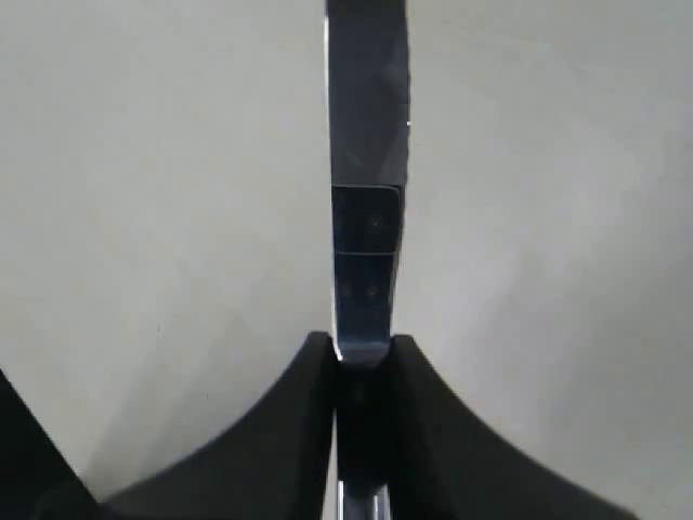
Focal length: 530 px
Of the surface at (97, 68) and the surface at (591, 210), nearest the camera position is the surface at (591, 210).
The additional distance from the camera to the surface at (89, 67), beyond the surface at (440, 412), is 28 cm.
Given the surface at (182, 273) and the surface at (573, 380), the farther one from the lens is the surface at (182, 273).
